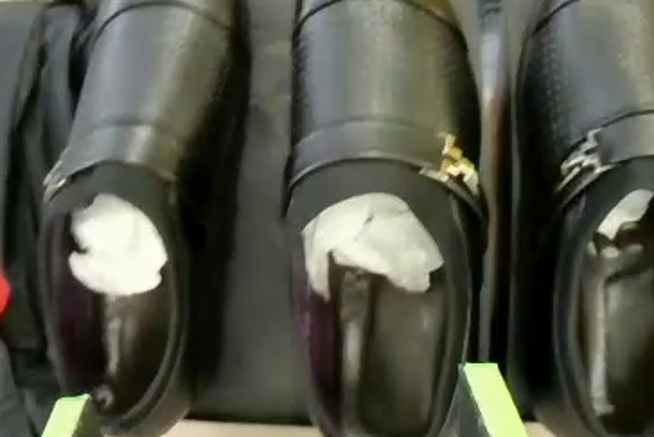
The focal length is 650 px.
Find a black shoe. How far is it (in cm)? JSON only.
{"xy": [383, 78], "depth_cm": 24.7}
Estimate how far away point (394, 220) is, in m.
0.24
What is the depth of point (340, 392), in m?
0.24
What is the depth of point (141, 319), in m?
0.30
